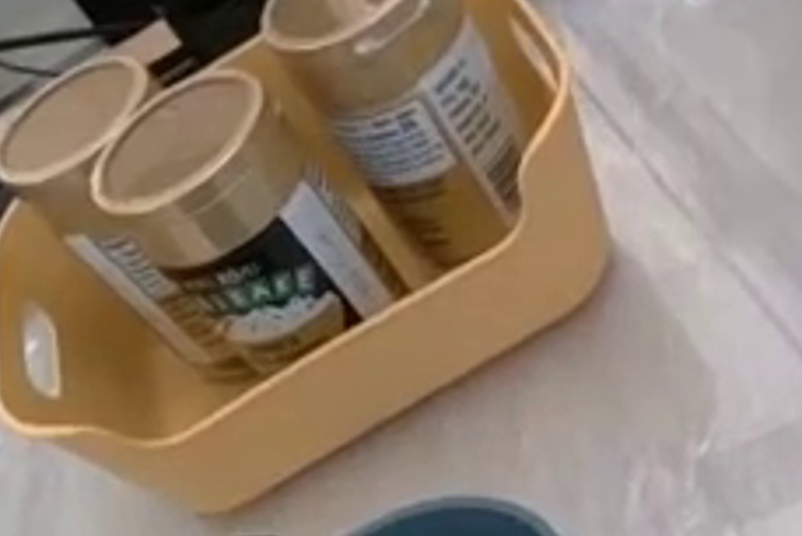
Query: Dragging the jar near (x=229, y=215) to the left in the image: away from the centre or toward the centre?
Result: away from the centre
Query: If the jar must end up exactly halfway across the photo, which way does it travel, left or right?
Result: right
